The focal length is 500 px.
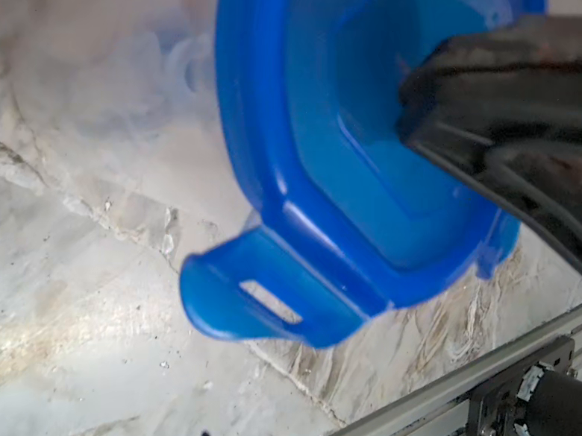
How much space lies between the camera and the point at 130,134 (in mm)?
206

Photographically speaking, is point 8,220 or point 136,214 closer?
point 8,220

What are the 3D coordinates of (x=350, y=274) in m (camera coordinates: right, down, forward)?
(0.009, 0.009, 0.089)

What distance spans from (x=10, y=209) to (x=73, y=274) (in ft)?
0.12

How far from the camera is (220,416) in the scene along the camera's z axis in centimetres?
27.2

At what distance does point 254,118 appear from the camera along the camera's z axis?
7.2cm

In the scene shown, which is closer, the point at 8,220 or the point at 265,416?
the point at 8,220

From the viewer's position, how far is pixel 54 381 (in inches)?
7.93

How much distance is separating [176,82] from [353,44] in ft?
0.49

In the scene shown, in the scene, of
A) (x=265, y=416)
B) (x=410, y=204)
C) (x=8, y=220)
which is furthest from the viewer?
(x=265, y=416)

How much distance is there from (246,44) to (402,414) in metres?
0.38

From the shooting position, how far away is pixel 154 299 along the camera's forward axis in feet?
0.75

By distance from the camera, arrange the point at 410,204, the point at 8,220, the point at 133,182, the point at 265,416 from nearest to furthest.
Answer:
the point at 410,204
the point at 8,220
the point at 133,182
the point at 265,416

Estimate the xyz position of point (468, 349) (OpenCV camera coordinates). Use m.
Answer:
(0.144, 0.102, 0.461)

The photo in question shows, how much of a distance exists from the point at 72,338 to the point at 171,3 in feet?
0.47

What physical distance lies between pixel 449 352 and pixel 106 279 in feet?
1.03

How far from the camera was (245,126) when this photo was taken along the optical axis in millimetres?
73

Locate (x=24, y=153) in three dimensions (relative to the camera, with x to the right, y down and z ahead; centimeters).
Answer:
(-10.2, -2.3, 17.6)

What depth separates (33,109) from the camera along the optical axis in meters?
0.18

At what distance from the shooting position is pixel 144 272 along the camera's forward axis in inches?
8.78

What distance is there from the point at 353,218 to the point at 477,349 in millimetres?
425

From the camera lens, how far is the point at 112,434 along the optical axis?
0.742 feet
